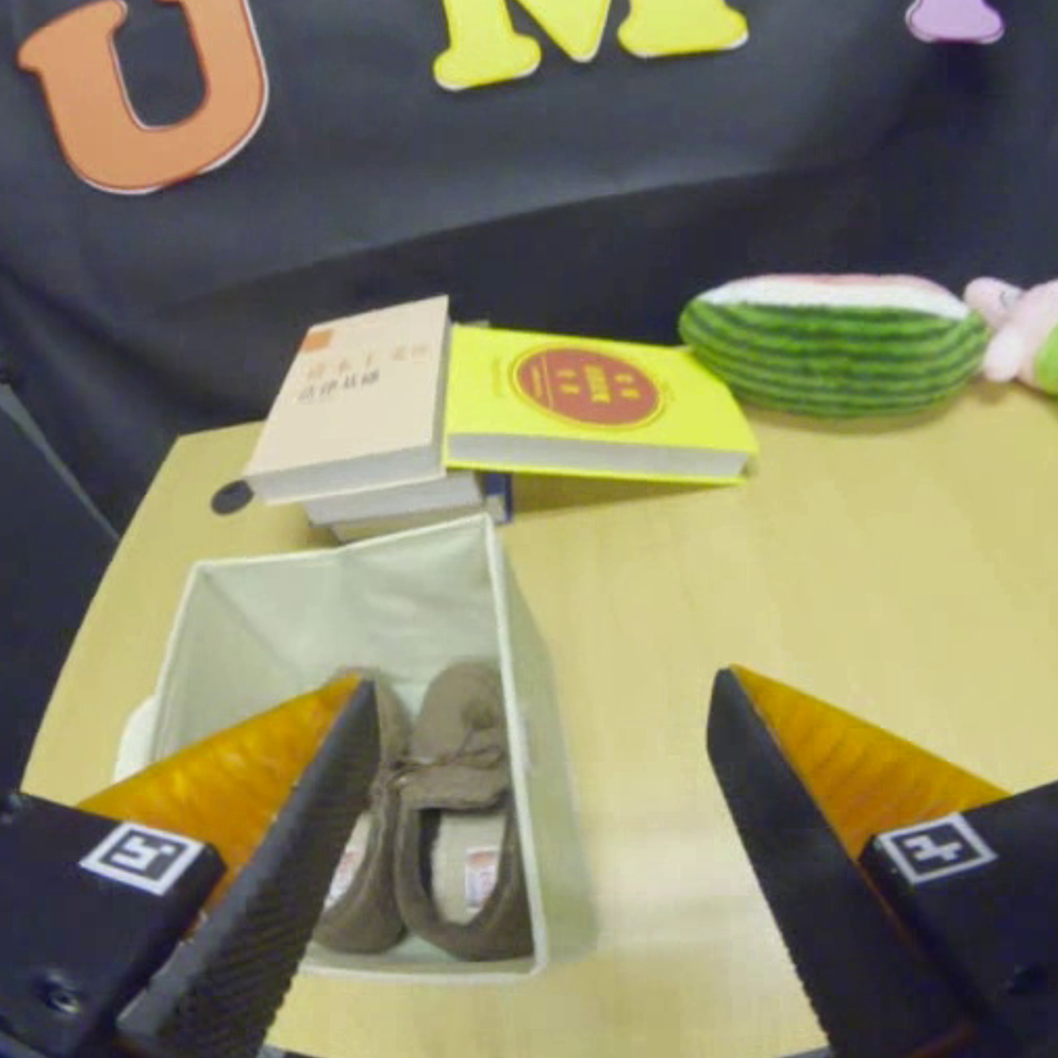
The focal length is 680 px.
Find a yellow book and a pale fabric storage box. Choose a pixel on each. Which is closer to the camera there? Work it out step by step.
Yellow book: pixel (591, 407), depth ≈ 57.5 cm
Pale fabric storage box: pixel (397, 606), depth ≈ 39.4 cm
Depths: 39.4 < 57.5
Closer: pale fabric storage box
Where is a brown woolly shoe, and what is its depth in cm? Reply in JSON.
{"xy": [453, 789], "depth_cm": 35.3}
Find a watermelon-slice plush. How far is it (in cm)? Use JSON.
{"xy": [833, 345], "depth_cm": 55.3}
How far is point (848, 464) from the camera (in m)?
0.57
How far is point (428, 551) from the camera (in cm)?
36.8
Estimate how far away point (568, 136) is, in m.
0.70
